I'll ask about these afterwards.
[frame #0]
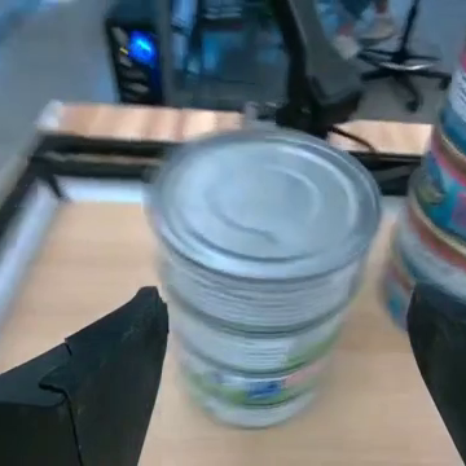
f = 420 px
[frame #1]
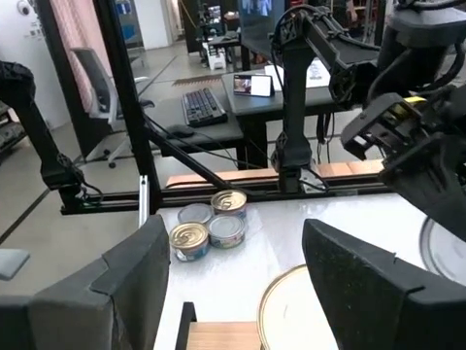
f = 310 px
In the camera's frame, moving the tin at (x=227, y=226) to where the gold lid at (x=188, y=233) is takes 3.4 inches to the left, 0.5 inches down and 0.8 inches back.
